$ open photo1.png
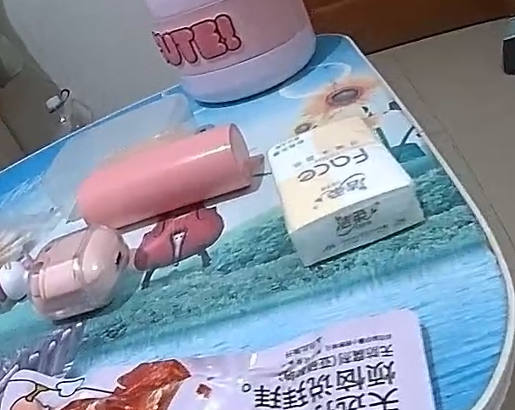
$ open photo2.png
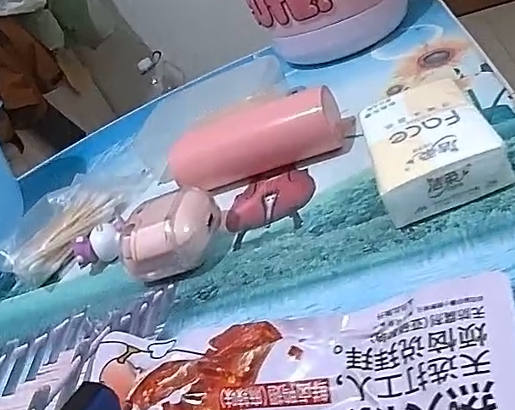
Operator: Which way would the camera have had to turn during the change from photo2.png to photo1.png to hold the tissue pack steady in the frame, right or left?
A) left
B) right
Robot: A
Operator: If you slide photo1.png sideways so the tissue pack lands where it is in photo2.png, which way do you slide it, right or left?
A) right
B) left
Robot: A
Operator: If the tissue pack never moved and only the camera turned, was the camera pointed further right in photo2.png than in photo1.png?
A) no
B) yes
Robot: A
